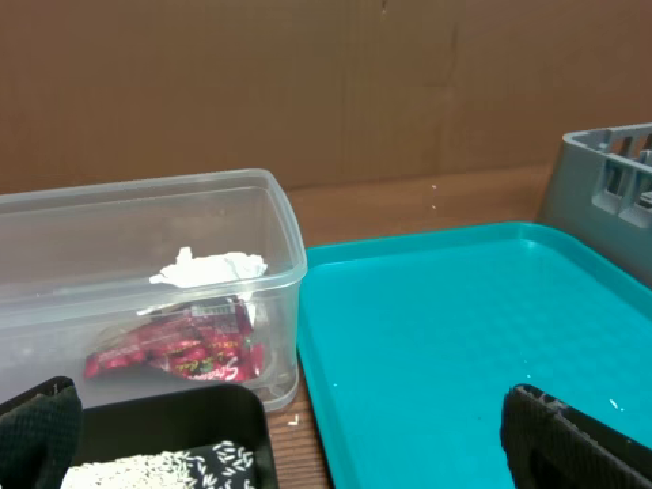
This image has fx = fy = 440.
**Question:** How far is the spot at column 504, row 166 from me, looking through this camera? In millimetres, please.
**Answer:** 689 millimetres.

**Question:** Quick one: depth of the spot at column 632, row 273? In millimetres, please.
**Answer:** 433 millimetres.

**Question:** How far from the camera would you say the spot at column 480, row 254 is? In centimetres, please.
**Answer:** 46.8 centimetres.

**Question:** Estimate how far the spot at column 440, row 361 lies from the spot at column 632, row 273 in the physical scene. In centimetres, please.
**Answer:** 23.2 centimetres.

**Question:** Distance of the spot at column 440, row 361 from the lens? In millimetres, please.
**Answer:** 336 millimetres.

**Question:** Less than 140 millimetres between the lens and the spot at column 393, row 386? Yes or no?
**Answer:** No.

